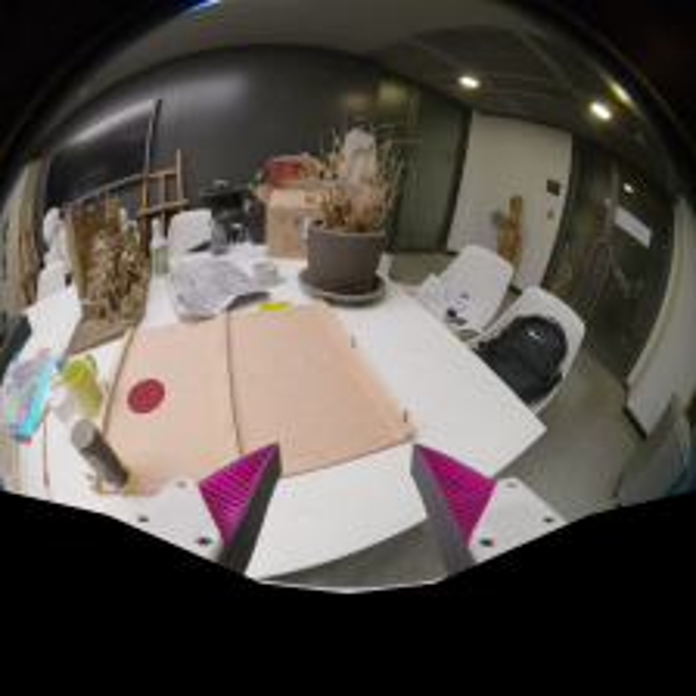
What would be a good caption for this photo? A gripper reaches toward a cluttered table in a studio-like room.
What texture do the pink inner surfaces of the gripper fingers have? They are ribbed with rows of thin parallel ridges.
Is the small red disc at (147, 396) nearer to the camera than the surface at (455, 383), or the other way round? The small red disc at (147, 396).
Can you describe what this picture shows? A gripper with two pink-lined fingers faces a cluttered white table holding a light wooden board, a pot of dried plants and other items, with white chairs around it in a dark-walled room.
